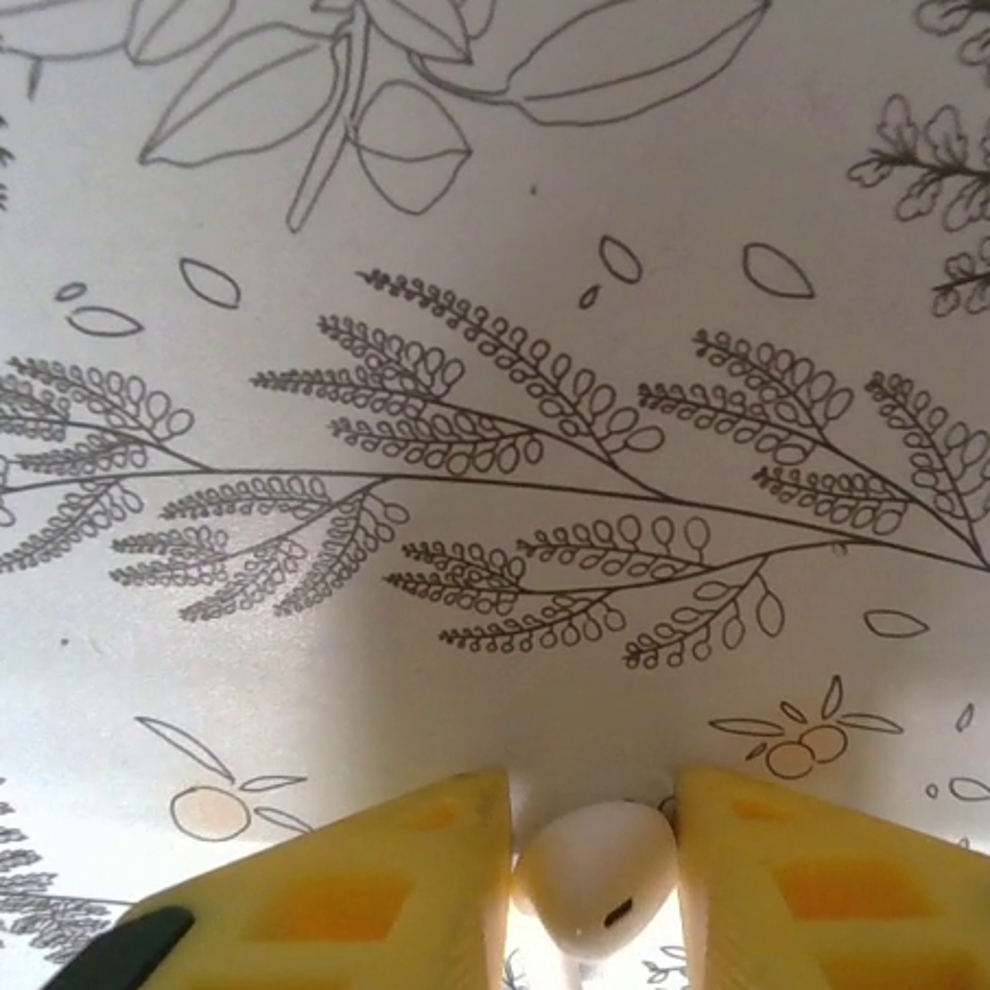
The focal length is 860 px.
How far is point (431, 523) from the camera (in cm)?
8.0
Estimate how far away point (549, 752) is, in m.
0.090
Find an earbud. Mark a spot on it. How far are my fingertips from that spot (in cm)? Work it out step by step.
Where the fingertips would meet: at (594, 807), depth ≈ 9.3 cm
Earbud: at (599, 870), depth ≈ 8.7 cm
Ahead = object depth − fingertip depth = 8.7 − 9.3 = -0.6 cm
Right of the fingertips ≈ 0.1 cm
Down from the fingertips ≈ 0.4 cm
Total distance = √(ahead² + right² + down²) = √((-0.6)² + 0.1² + 0.4²) = 0.7 cm
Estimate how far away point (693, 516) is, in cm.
8.0
